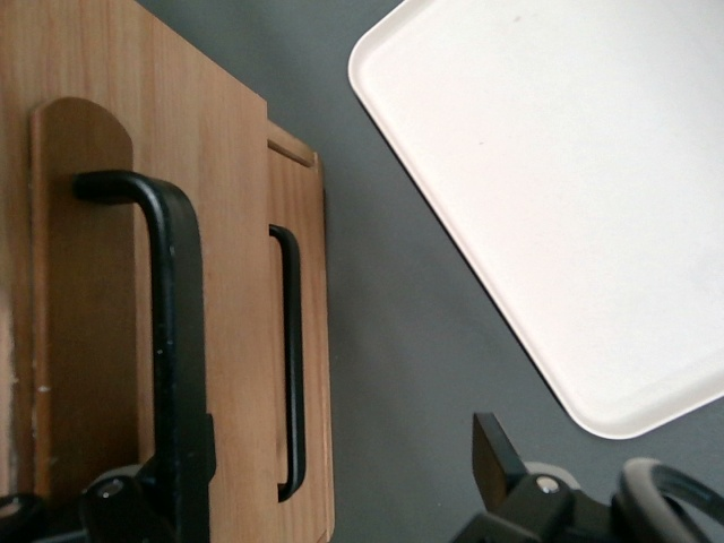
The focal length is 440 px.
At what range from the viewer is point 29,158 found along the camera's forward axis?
0.13m

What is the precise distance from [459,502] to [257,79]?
0.42 metres

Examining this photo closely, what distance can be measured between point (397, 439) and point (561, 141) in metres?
0.28

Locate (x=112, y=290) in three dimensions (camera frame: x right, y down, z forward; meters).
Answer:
(-0.086, 0.006, 0.147)

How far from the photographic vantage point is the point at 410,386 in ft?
1.23

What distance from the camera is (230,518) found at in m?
0.20

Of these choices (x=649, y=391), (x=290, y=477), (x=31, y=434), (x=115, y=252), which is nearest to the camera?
(x=31, y=434)

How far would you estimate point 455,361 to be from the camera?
1.189 ft

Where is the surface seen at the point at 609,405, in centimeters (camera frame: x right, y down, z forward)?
(18.4, 10.1, 32.9)

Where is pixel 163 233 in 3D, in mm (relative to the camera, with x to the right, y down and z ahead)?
(-58, -11, 123)

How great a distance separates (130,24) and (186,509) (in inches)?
6.90

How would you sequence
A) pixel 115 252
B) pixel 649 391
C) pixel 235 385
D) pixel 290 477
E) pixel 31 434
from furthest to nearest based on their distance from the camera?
pixel 649 391 > pixel 290 477 > pixel 235 385 > pixel 115 252 > pixel 31 434

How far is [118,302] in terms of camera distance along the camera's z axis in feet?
0.49

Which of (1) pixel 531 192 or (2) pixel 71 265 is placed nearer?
(2) pixel 71 265

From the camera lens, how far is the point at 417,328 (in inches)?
14.61

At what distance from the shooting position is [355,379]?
0.39 metres

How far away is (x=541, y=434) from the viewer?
344mm

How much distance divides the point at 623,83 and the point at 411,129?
0.538ft

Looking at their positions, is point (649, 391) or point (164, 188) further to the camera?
point (649, 391)

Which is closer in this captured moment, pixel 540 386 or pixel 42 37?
pixel 42 37

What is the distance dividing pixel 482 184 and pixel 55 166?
0.29 metres

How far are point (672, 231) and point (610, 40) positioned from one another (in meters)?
0.15

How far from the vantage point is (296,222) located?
0.34 metres
